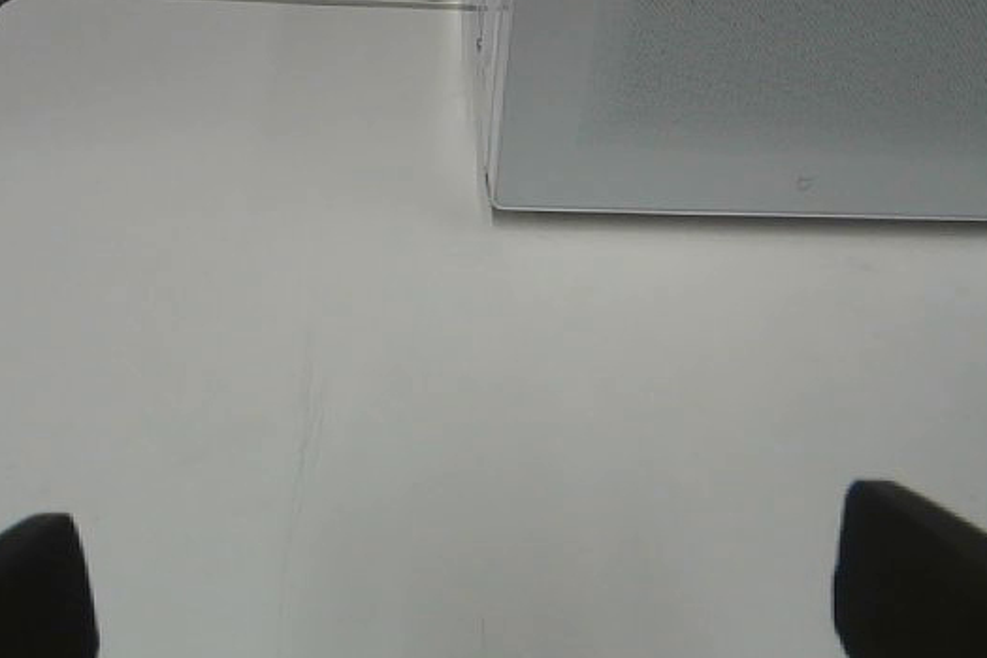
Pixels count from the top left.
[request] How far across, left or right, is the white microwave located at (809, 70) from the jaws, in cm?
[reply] Right 17.2 cm.
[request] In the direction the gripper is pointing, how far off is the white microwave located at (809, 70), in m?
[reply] 0.372 m.
